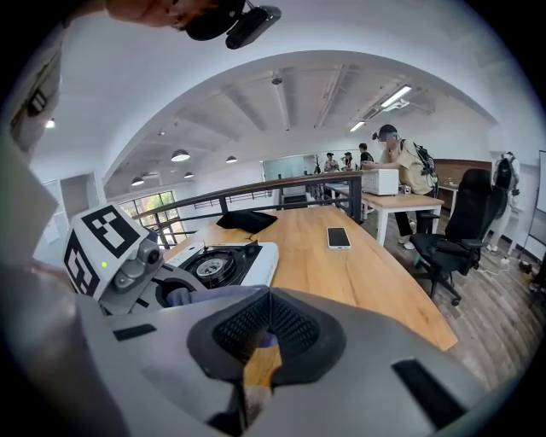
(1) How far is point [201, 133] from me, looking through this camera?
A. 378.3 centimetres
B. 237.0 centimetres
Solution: A
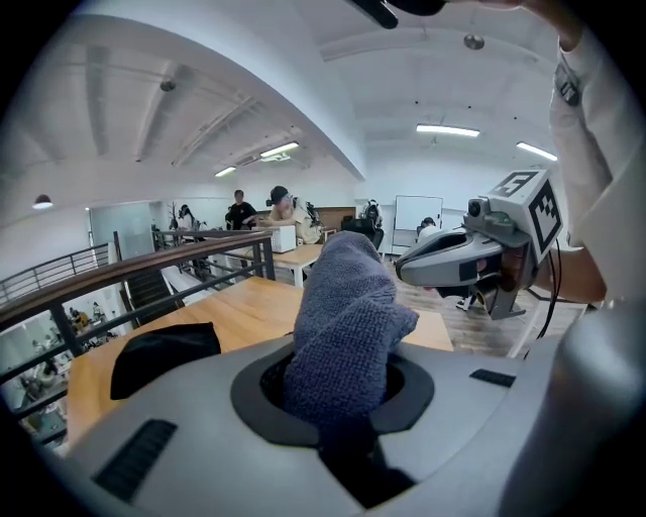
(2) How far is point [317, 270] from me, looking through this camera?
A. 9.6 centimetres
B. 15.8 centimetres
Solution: A
